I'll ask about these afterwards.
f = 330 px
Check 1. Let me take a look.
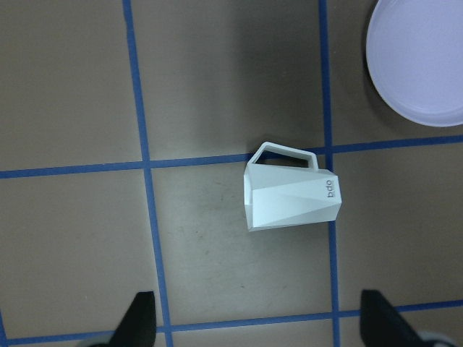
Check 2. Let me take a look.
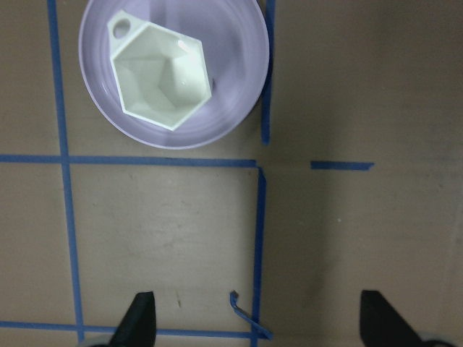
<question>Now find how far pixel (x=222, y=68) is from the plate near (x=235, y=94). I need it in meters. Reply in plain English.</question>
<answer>Roughly 0.031 m in a straight line.</answer>
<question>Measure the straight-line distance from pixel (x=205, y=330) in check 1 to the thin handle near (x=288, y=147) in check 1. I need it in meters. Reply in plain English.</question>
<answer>~0.287 m</answer>
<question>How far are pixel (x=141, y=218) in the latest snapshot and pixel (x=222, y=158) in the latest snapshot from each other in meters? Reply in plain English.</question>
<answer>They're about 0.128 m apart.</answer>
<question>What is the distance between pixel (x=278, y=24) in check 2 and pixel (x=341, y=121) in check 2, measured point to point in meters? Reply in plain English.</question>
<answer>About 0.128 m, straight-line.</answer>
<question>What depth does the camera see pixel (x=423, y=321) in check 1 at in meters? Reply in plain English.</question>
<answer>Pixel (x=423, y=321) in check 1 sits about 0.487 m away.</answer>
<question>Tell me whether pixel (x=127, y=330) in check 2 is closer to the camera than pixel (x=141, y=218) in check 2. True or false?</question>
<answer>True</answer>
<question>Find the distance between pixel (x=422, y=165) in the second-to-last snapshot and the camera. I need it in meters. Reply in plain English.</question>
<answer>Looks like 0.449 m.</answer>
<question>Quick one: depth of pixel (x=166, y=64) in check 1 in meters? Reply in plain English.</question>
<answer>Roughly 0.420 m.</answer>
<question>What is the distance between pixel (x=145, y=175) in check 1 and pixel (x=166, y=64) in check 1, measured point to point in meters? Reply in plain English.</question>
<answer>About 0.145 m.</answer>
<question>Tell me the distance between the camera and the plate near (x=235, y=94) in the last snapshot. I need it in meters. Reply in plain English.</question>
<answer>Approximately 0.372 m.</answer>
